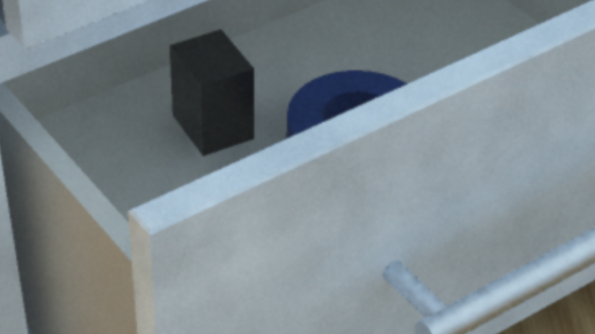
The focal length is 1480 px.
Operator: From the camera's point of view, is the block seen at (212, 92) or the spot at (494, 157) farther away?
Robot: The block seen at (212, 92)
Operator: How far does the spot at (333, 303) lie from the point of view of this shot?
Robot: Approximately 495 millimetres
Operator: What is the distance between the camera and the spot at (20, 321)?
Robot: Approximately 532 millimetres
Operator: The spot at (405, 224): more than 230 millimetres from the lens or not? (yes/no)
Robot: Yes
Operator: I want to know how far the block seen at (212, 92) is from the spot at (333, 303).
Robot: Approximately 161 millimetres
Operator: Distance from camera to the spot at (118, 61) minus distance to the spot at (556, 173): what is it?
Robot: Approximately 141 millimetres
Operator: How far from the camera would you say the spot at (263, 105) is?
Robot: Approximately 675 millimetres
